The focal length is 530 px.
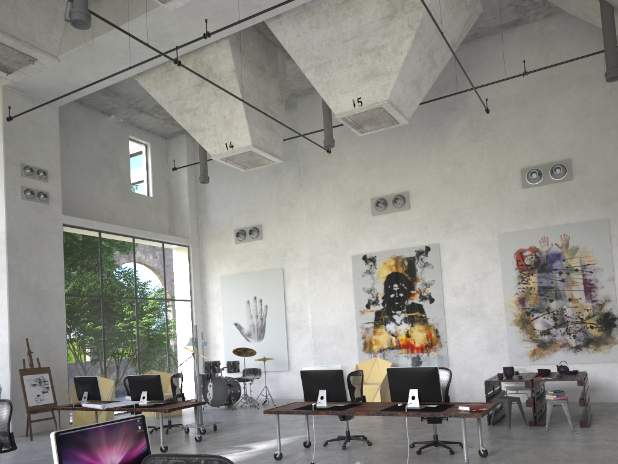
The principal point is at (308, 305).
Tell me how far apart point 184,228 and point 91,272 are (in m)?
17.5

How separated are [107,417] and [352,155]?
9057 mm

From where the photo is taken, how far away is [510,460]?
6.85m

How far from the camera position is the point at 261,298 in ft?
52.6

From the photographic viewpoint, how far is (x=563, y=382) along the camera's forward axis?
37.9 feet

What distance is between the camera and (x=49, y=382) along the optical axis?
1156cm

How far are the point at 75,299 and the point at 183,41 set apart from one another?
20.9 meters

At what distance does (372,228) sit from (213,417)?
20.4 feet

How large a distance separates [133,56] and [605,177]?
404 inches

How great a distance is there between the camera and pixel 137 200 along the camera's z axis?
53.0 feet

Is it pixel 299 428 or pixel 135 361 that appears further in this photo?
pixel 135 361

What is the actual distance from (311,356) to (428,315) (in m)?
3.78

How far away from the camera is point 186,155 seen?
17095 mm

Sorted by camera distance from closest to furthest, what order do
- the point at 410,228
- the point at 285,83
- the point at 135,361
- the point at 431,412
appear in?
the point at 431,412 < the point at 285,83 < the point at 410,228 < the point at 135,361

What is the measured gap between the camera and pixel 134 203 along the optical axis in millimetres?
16026

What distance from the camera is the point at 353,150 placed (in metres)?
14.2

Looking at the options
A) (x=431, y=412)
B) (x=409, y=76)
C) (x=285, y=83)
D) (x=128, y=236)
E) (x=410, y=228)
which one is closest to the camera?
(x=431, y=412)

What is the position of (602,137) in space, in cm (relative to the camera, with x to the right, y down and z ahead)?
(625, -358, 1129)

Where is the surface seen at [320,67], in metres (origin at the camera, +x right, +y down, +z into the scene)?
(0.21, -4.52, 10.07)

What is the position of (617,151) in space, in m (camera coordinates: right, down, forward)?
(6.48, -3.23, 11.15)

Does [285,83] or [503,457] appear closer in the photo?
[503,457]

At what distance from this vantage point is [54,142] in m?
12.9
